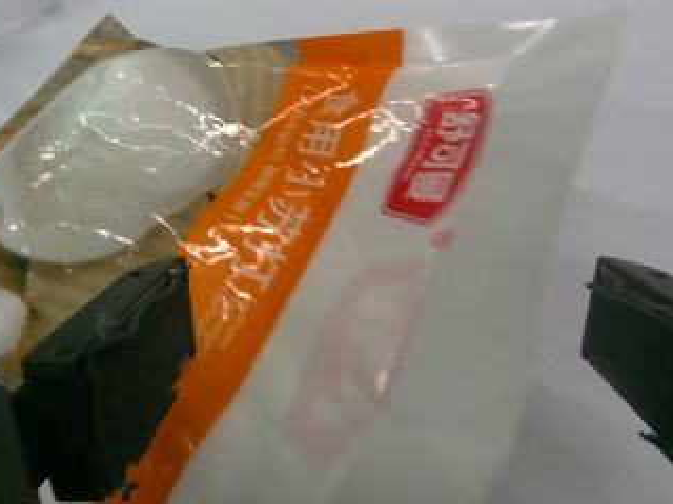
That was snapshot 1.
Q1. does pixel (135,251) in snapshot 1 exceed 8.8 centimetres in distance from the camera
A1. yep

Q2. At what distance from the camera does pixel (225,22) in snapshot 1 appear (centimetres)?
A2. 21.9

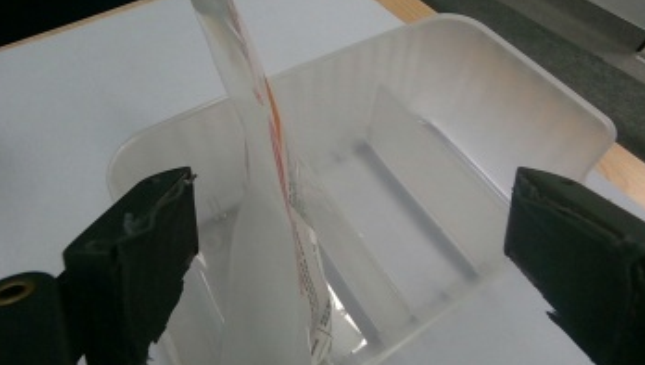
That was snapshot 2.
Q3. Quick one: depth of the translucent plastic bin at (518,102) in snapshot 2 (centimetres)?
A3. 24.8

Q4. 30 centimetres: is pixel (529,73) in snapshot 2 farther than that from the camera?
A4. nope

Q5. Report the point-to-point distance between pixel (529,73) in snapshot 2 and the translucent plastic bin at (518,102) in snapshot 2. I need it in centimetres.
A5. 2.1

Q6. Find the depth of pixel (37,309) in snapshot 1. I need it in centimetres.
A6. 13.6

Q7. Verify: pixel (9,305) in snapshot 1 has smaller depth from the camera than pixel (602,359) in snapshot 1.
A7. nope

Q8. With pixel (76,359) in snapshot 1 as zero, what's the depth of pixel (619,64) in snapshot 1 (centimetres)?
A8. 11.9

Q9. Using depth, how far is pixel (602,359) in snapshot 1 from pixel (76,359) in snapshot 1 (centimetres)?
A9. 8.9

